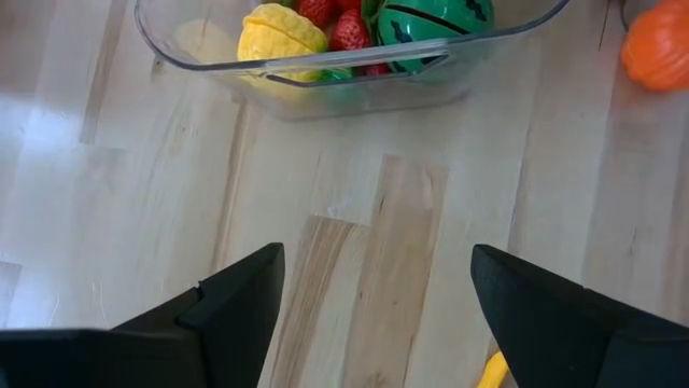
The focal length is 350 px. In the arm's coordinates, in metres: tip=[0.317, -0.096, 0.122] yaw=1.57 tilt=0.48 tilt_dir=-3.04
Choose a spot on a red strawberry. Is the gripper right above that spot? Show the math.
Red strawberry: pixel (350, 38)
Going straight down, the gripper lands at: (373, 249)
Error right in the picture ≈ -0.012 m
Error up in the picture ≈ 0.122 m
Picture right, in the arm's axes = (cos(yaw), sin(yaw)) = (cos(1.57), sin(1.57)) = (0.001, 1.000)
Picture up, in the arm's axes = (-sin(yaw), cos(yaw)) = (-1.000, 0.001)
Move = error right × picture right + error up × picture up = -0.012 × (0.001, 1.000) + 0.122 × (-1.000, 0.001) = (-0.122, -0.012) m
Target = tip + move = (0.317, -0.096) + (-0.122, -0.012) = (0.195, -0.108) m
Distance to move = √((-0.122)² + (-0.012)²) = 0.123 m
Lined up (within 0.02 m)? 0.123 ≥ 0.02, so no
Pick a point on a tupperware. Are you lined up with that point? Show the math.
Tupperware: pixel (190, 28)
Going straight down, the gripper lands at: (373, 249)
Error right in the picture ≈ -0.130 m
Error up in the picture ≈ 0.157 m
Picture right, in the arm's axes = (cos(yaw), sin(yaw)) = (cos(1.57), sin(1.57)) = (0.001, 1.000)
Picture up, in the arm's axes = (-sin(yaw), cos(yaw)) = (-1.000, 0.001)
Move = error right × picture right + error up × picture up = -0.130 × (0.001, 1.000) + 0.157 × (-1.000, 0.001) = (-0.157, -0.130) m
Target = tip + move = (0.317, -0.096) + (-0.157, -0.130) = (0.160, -0.226) m
Distance to move = √((-0.157)² + (-0.130)²) = 0.204 m
Lined up (within 0.02 m)? 0.204 ≥ 0.02, so no
